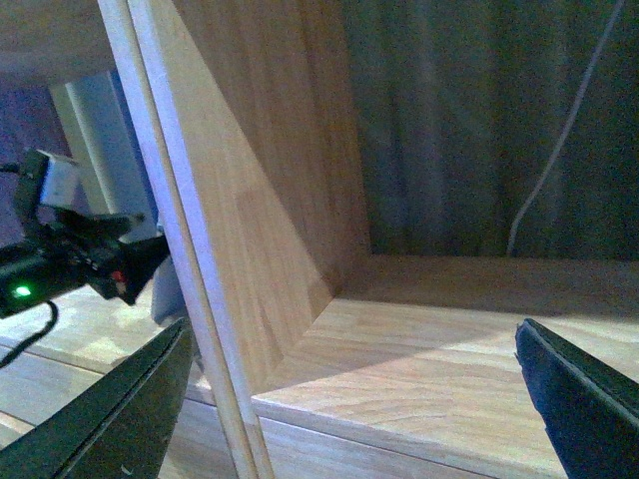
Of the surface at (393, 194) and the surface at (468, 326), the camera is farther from the surface at (393, 194).
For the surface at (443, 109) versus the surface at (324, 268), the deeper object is the surface at (443, 109).
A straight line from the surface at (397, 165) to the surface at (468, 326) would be 28.2 cm long.
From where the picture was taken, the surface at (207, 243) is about 28.7 cm away.
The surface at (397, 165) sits 58.7 cm from the camera.
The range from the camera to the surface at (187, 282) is 30.5 cm.
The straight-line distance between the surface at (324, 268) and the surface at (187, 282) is 19.4 cm.
